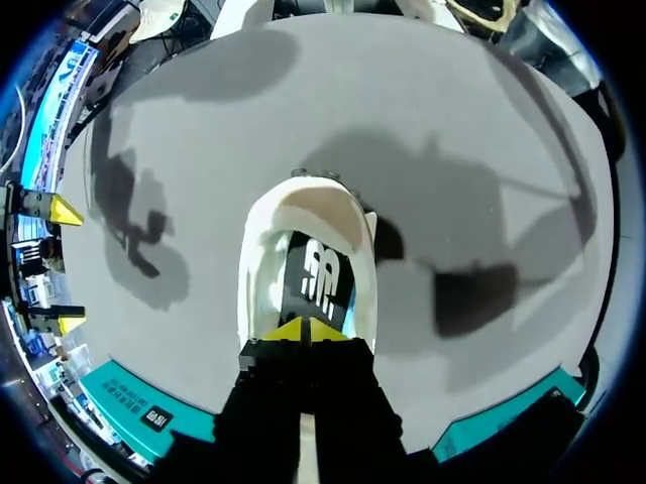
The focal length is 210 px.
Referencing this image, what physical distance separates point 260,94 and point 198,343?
31.3 cm

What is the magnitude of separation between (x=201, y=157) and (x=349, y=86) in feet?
0.581

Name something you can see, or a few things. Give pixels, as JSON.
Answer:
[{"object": "cream sneaker", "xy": [308, 236]}, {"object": "black insole", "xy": [321, 275]}]

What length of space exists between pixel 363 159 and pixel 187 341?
310 millimetres

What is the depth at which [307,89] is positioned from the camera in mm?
181

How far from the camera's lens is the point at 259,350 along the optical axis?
0.270 feet

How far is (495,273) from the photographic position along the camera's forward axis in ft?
0.568

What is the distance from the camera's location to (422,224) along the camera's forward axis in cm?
18.1

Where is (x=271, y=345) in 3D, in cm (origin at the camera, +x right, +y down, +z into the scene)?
(-1.9, 4.7, 8.6)

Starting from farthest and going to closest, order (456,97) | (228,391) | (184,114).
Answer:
(228,391) > (184,114) > (456,97)

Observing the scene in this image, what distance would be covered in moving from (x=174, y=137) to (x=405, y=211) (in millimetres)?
281

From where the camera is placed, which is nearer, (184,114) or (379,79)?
(379,79)

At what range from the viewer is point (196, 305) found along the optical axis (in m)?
0.222

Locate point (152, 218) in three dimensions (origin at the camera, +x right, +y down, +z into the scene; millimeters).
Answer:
(-210, -29, 220)

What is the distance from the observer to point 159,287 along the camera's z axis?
0.229 m

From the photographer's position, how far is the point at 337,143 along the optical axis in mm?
184

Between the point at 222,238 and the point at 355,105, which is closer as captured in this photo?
the point at 355,105

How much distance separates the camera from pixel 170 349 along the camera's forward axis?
24.1 centimetres
